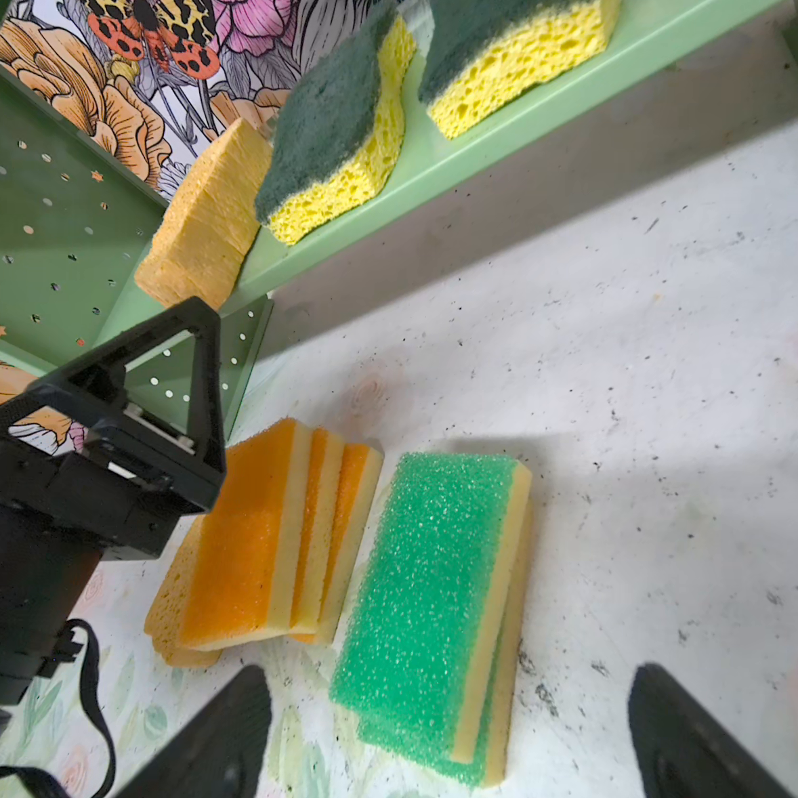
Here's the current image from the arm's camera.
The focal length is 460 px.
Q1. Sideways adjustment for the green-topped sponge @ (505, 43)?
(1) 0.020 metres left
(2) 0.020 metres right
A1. (2)

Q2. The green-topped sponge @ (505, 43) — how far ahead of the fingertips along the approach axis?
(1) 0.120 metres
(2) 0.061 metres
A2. (1)

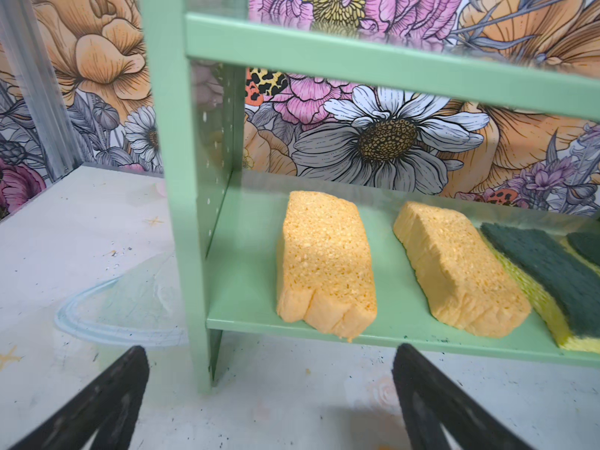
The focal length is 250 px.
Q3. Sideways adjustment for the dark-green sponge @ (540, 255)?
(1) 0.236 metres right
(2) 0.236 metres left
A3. (1)

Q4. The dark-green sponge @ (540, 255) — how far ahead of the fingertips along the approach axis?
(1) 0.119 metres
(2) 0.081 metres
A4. (1)

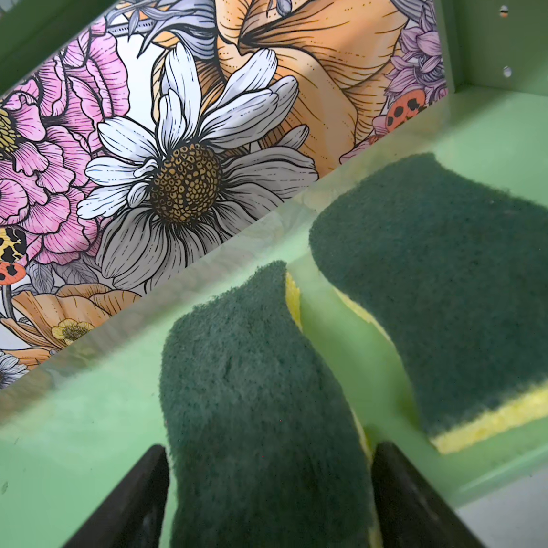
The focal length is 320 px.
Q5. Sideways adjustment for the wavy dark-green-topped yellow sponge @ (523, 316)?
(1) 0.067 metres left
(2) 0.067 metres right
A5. (2)

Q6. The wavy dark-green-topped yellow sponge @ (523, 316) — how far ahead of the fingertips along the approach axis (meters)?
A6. 0.009 metres

